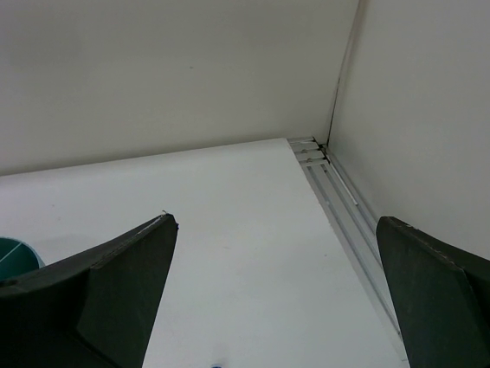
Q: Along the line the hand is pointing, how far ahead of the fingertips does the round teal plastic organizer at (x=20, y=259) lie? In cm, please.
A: The round teal plastic organizer at (x=20, y=259): 10.1 centimetres.
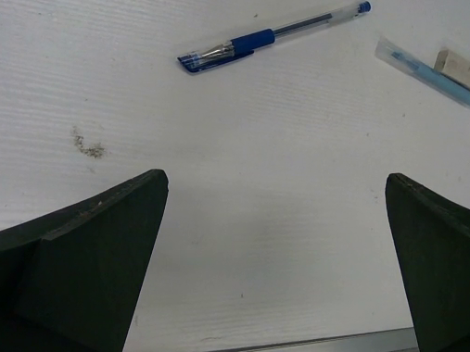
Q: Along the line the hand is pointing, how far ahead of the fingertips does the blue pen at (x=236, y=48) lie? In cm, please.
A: The blue pen at (x=236, y=48): 11.3 centimetres.
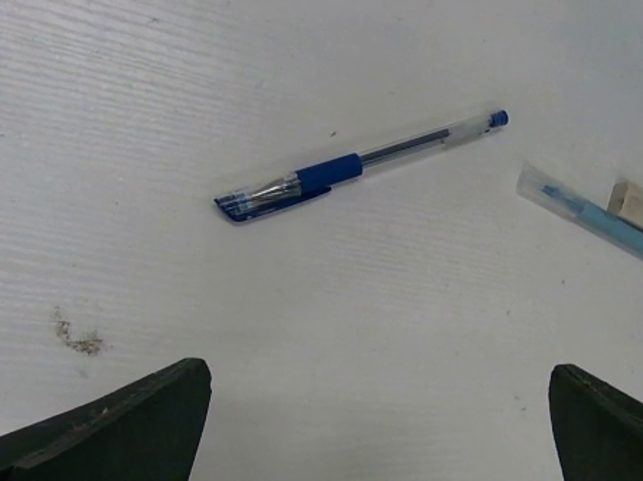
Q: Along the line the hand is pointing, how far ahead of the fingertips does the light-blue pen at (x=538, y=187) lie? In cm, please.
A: The light-blue pen at (x=538, y=187): 15.6 centimetres.
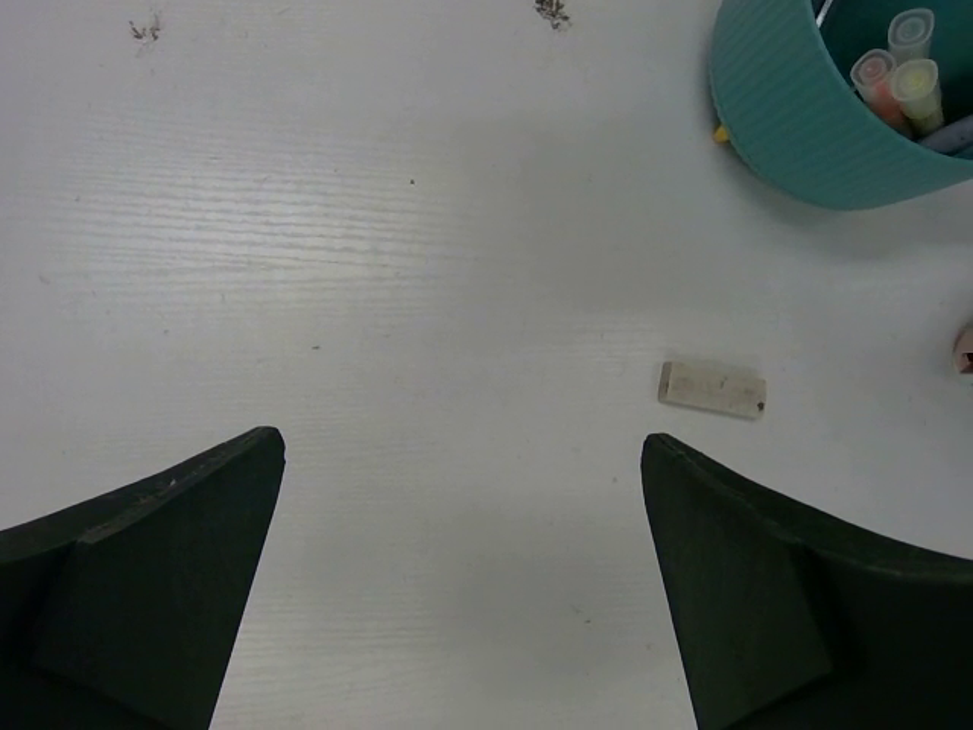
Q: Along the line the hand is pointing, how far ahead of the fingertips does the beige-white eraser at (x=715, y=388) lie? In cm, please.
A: The beige-white eraser at (x=715, y=388): 10.5 centimetres.
